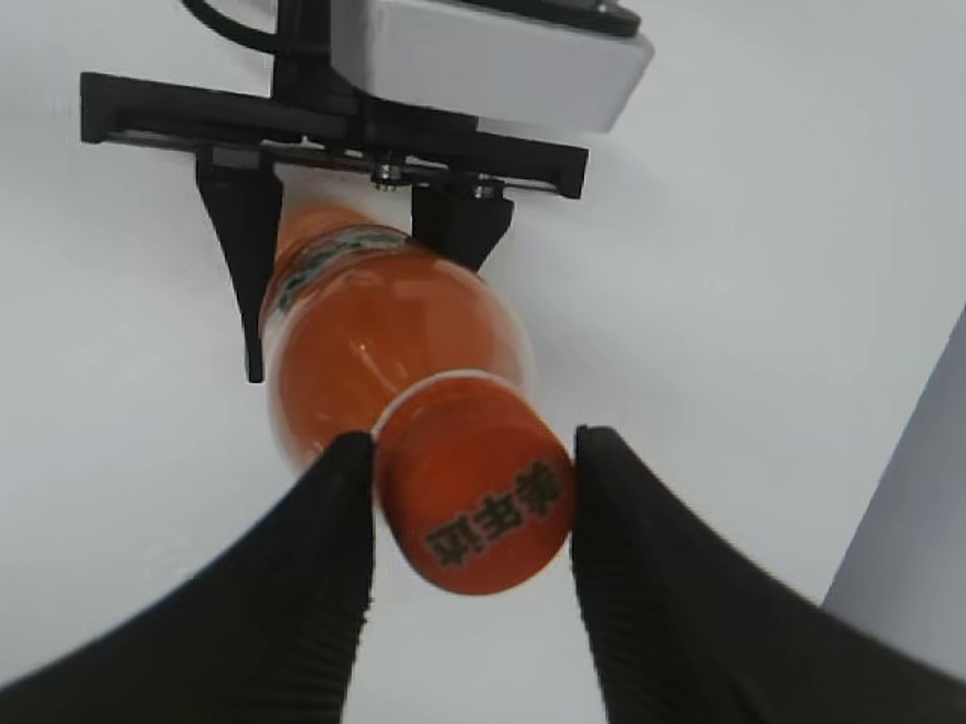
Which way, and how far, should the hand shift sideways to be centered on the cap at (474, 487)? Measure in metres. Left 0.001 m
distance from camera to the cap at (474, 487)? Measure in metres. 0.107 m
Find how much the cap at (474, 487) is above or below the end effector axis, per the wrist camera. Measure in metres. Up 0.009 m
